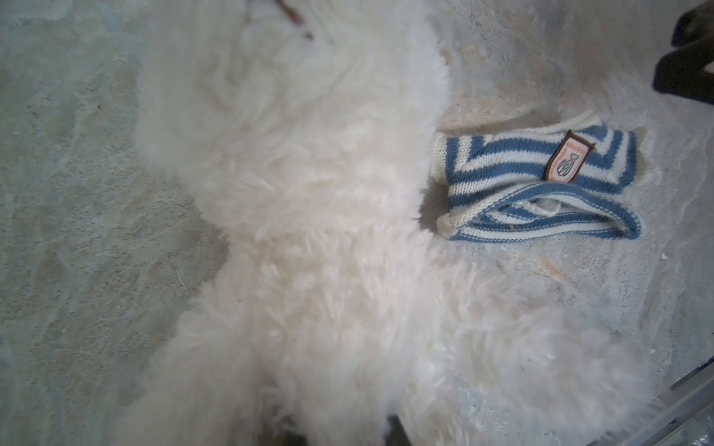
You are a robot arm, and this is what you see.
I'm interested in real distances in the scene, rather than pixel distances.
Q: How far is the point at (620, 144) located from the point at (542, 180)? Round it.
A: about 0.08 m
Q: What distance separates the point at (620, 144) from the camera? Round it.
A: about 0.20 m
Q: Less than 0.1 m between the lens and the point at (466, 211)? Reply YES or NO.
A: NO
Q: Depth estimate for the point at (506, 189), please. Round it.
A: about 0.17 m
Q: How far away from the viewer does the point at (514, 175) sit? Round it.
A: about 0.18 m
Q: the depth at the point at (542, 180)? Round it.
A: about 0.18 m
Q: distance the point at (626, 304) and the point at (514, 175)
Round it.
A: about 0.17 m
